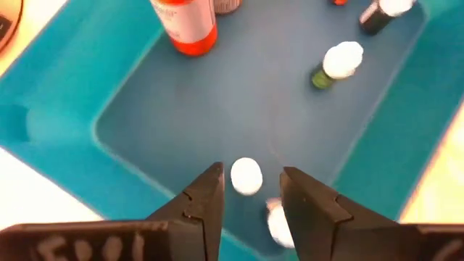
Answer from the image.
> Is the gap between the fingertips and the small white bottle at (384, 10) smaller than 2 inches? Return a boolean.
False
